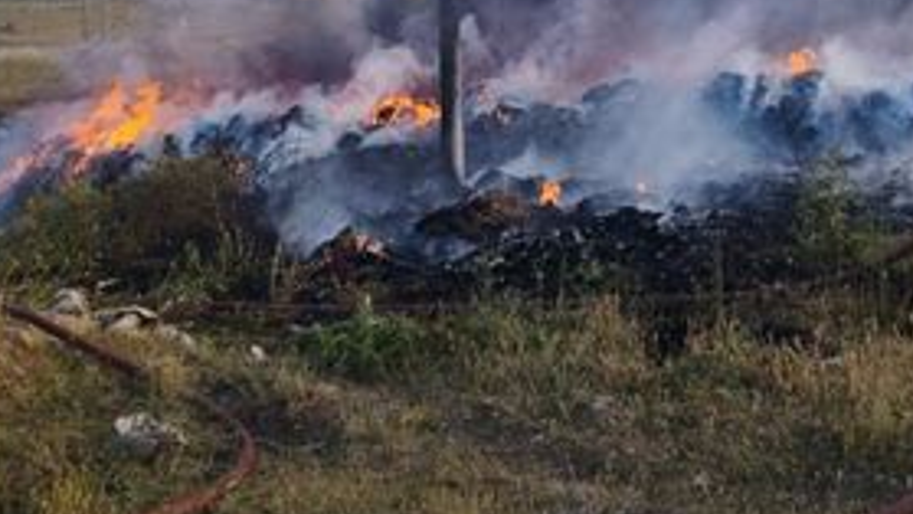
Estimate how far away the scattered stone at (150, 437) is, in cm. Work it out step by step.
Edges: (117, 416), (184, 445)
Real span ≈ 34.3 cm
Apparent span = √((184 - 117)² + (445 - 416)²) = 73 px
Focal length ≈ 1480 px
Distance = focal length · real span / apparent span = 1480 · 34.3 / 73 = 695.4 cm
